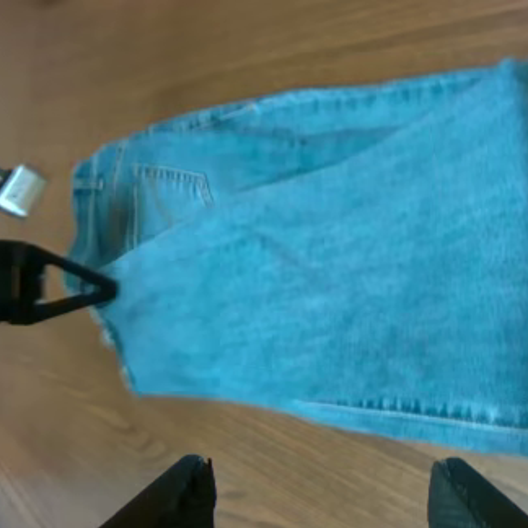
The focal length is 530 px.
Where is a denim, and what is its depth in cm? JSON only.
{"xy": [315, 220], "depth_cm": 39.8}
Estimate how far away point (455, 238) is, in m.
0.325
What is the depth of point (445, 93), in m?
0.342
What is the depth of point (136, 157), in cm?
55.3
